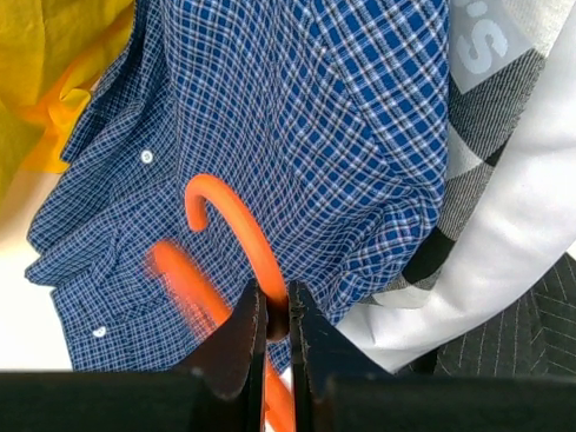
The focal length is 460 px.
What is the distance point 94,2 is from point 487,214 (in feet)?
1.121

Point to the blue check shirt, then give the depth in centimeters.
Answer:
[313, 91], 15.2 centimeters

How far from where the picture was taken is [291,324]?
113 mm

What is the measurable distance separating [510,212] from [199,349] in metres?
0.148

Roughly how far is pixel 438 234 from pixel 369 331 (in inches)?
4.02

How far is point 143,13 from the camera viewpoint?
378 millimetres

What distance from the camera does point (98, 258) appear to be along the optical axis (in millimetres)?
411

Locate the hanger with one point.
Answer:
[227, 214]

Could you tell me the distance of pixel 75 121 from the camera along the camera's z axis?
1.461 feet

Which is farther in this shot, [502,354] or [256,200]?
[502,354]

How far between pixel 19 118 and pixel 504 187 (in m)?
0.383

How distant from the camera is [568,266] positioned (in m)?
0.370

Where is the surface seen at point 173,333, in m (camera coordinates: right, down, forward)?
(-0.100, 0.103, 0.398)

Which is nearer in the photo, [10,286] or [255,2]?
[255,2]

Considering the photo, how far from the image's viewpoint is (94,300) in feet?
1.354

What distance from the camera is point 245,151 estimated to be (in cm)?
22.8

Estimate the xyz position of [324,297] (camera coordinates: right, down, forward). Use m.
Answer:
(0.019, 0.042, 0.237)

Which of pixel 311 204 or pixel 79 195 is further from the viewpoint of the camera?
pixel 79 195

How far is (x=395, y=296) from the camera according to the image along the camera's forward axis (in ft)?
0.775
